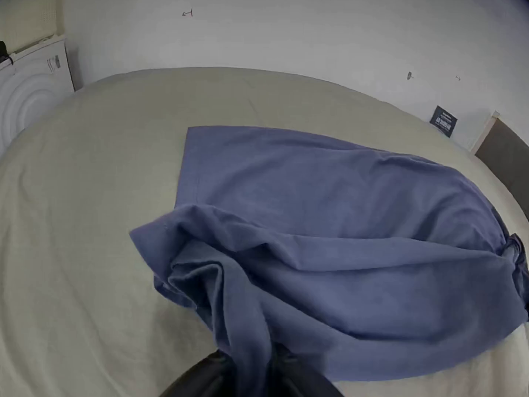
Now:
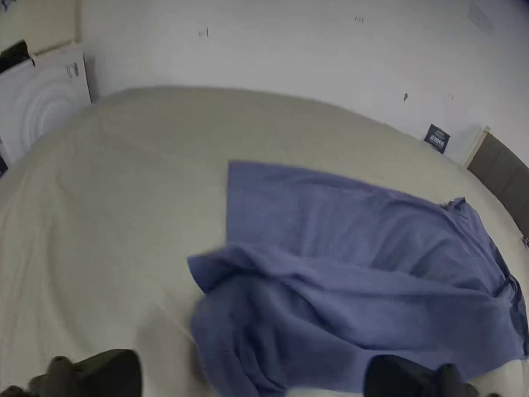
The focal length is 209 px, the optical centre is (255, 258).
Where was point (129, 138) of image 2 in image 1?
[92, 121]
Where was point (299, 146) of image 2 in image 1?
[278, 115]
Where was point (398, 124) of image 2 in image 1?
[401, 103]
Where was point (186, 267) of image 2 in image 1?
moved
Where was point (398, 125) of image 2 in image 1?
[401, 104]
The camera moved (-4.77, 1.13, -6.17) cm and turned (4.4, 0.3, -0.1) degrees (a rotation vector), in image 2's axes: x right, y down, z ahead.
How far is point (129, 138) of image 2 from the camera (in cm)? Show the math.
Same point in image 1: (92, 121)
Lens distortion: too large to triangulate
Estimated depth ≈ 33.8 cm
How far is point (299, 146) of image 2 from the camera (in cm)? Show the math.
Same point in image 1: (278, 115)
Lens distortion: too large to triangulate
Estimated depth ≈ 36.1 cm
